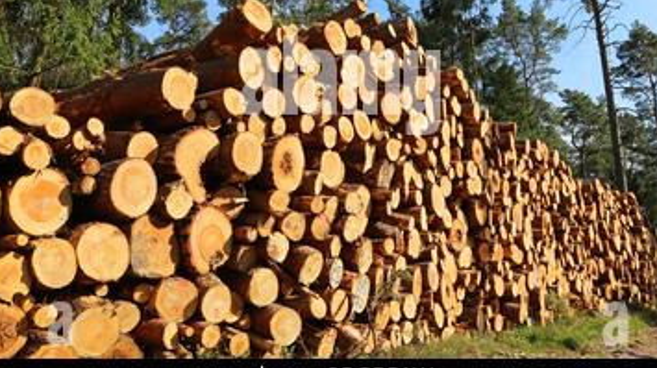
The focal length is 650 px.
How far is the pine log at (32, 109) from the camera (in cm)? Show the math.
Edge pixels: (7, 107), (57, 107)
Physical size ≈ 32.7 cm
Size in the image = 57 - 7 = 50 px
Depth = focal length × physical size / size in the image = 650 × 32.7 / 50 = 425.1 cm
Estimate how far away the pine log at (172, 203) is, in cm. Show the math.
Edge pixels: (175, 180), (175, 220)
Physical size ≈ 28.2 cm
Size in the image = 220 - 180 = 40 px
Depth = focal length × physical size / size in the image = 650 × 28.2 / 40 = 458.2 cm
